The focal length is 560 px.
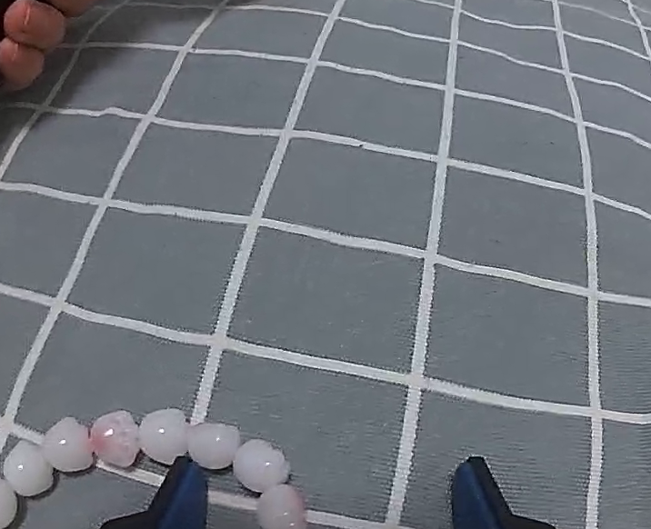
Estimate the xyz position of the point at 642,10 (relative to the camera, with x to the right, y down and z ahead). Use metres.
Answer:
(0.181, -0.154, 0.265)

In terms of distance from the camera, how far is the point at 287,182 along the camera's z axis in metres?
0.17

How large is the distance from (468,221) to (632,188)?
67mm

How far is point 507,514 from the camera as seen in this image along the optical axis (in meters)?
0.09

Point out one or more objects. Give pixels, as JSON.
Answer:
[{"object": "pale pink bracelet", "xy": [164, 435]}]

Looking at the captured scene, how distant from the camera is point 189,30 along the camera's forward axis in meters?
0.21

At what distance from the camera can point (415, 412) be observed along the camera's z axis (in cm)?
12.7

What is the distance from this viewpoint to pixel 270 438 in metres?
0.12

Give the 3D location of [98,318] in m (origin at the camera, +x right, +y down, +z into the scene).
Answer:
(-0.060, 0.013, 0.140)

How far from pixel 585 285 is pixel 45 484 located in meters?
0.15

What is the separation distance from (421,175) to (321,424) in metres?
0.08

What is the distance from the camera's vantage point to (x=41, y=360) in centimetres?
13.2

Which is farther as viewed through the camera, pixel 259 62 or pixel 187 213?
pixel 259 62

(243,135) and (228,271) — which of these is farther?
(243,135)

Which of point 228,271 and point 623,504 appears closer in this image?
point 623,504

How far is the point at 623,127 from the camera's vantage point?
7.52 inches

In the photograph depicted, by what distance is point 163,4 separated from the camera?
0.23m

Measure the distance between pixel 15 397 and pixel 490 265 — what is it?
0.13 meters
